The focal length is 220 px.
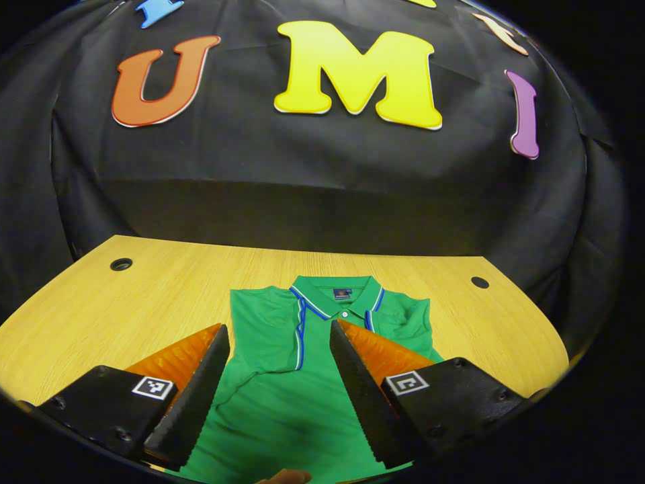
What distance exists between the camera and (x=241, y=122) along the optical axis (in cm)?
31.9

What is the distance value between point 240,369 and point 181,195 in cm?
39.6

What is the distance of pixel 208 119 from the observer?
300 millimetres

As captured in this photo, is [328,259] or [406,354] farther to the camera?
[328,259]

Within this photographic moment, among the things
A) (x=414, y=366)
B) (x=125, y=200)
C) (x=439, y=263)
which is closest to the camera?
(x=414, y=366)

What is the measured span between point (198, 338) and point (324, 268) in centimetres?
37.0

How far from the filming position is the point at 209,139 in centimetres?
32.2

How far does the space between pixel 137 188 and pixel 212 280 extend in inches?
12.04

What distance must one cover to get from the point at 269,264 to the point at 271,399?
319 mm

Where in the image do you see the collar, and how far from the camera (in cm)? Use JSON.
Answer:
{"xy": [342, 293], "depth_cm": 39.1}

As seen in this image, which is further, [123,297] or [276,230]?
[276,230]

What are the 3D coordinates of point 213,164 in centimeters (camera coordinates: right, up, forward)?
(-20.2, 17.4, 35.2)

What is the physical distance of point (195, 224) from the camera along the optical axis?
1.405 ft

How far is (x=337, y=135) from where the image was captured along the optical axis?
368 millimetres

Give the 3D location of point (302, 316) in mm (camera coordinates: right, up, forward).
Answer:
(-27, -129, 312)

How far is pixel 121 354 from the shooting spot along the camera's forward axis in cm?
14.6

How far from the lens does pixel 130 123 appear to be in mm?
256

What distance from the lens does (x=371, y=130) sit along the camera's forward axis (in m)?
0.372
